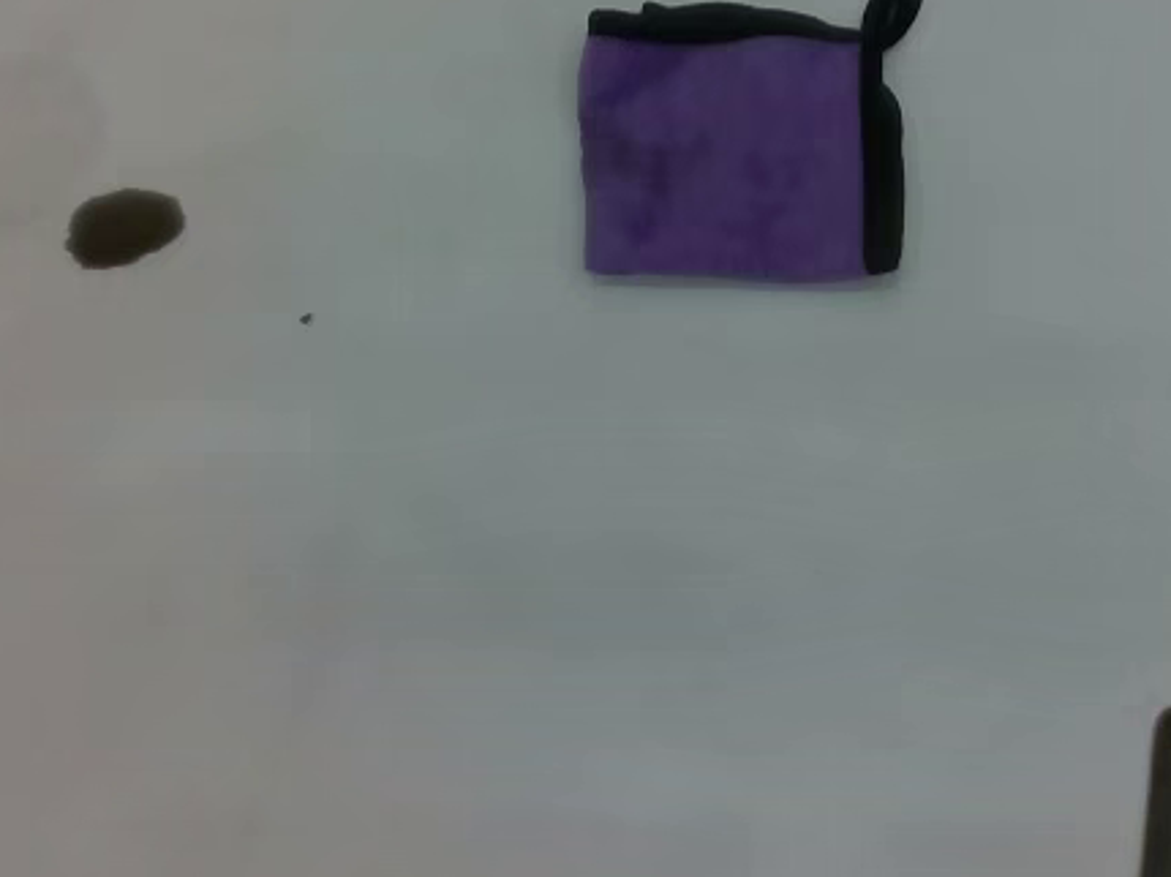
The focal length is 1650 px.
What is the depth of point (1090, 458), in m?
0.534
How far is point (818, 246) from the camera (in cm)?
58.0
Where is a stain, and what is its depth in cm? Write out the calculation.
Pixel: (118, 227)
Opposite edges: (66, 244), (180, 209)
Span in the image = sqrt((180 - 66)^2 + (244 - 209)^2) = 119 px
True span ≈ 4.2 cm
Depth = focal length * true span / span in the image = 1650 * 4.2 / 119 = 58.2 cm
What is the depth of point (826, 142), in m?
0.602
